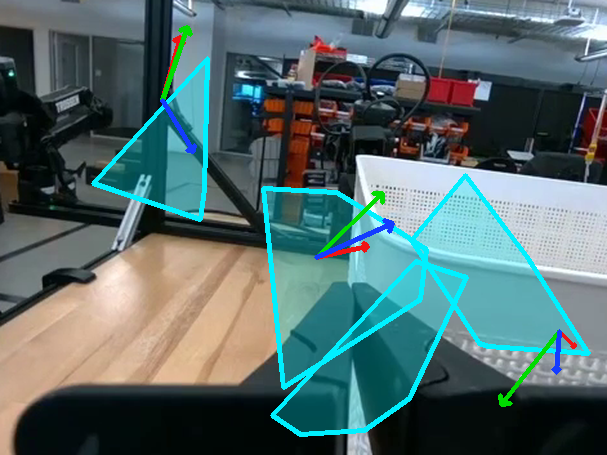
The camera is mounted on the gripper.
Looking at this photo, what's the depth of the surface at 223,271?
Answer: about 65.3 centimetres
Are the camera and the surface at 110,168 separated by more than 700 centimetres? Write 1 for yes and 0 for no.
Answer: 0
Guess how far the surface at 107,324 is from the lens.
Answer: about 46.8 centimetres
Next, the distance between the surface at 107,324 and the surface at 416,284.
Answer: about 43.7 centimetres
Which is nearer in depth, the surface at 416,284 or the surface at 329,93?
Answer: the surface at 416,284
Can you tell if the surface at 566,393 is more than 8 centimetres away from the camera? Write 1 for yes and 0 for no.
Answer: 0
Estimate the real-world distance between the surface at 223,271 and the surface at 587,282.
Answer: about 57.6 centimetres
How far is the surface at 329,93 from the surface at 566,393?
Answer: about 253.5 centimetres
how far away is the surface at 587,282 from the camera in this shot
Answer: about 11.7 centimetres
